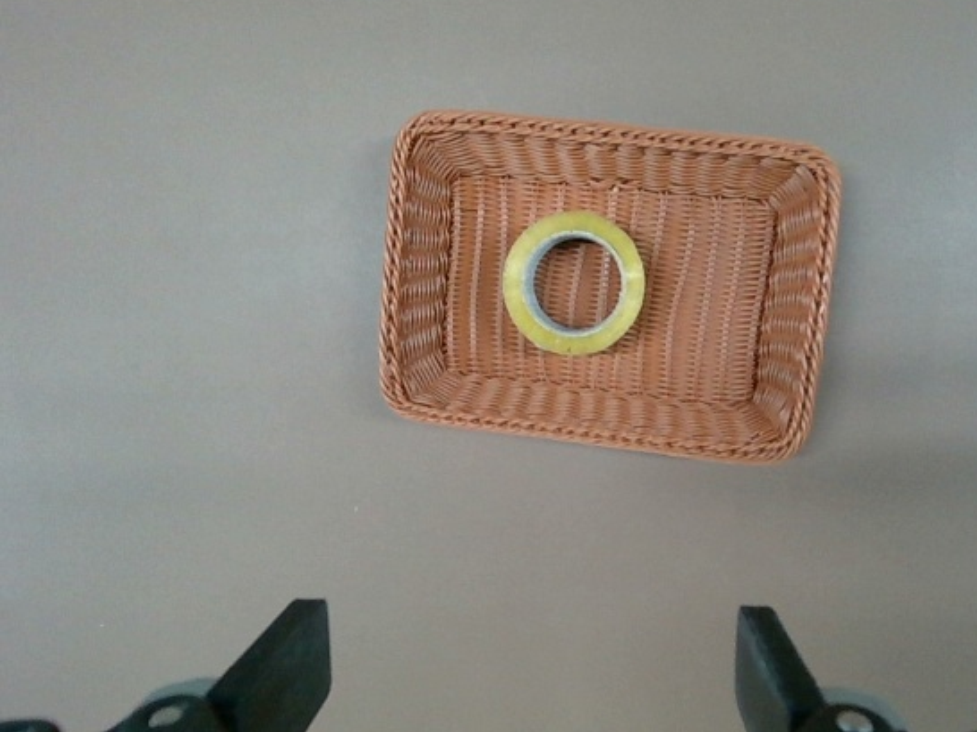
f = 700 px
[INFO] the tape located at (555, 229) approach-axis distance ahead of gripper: 40 centimetres
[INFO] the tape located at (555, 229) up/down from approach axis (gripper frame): Up by 15 centimetres
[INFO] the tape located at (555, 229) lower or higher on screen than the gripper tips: Higher
